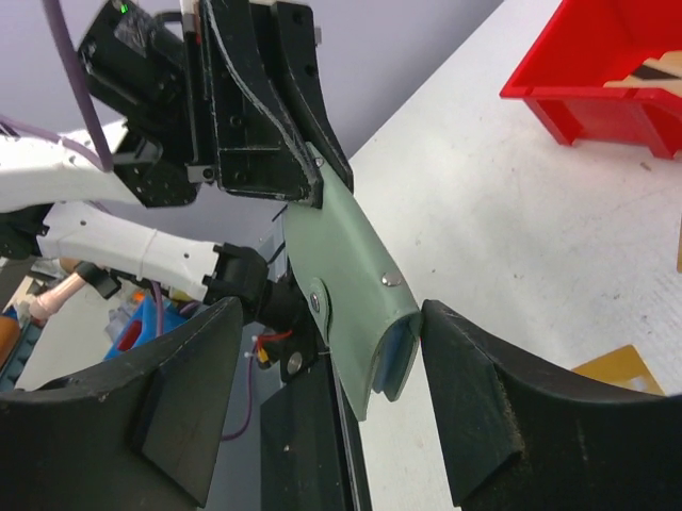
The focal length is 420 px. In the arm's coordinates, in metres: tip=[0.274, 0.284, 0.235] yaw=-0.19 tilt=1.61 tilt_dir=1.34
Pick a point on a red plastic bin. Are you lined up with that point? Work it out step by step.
Red plastic bin: pixel (595, 42)
Spot straight below the gripper: (354, 320)
Error right in the image: about 0.147 m
Error up in the image: about 0.315 m
Image right, in the arm's axes = (cos(yaw), sin(yaw)) = (cos(-0.19), sin(-0.19)) = (0.982, -0.189)
Image up, in the arm's axes = (-sin(yaw), cos(yaw)) = (0.189, 0.982)
Move = error right * image right + error up * image up = 0.147 * (0.982, -0.189) + 0.315 * (0.189, 0.982) = (0.204, 0.282) m
New position = tip + move = (0.274, 0.284) + (0.204, 0.282) = (0.478, 0.566) m
Distance to move = sqrt(0.204^2 + 0.282^2) = 0.348 m
Lined up (within 0.02 m)? 0.348 >= 0.02, so no
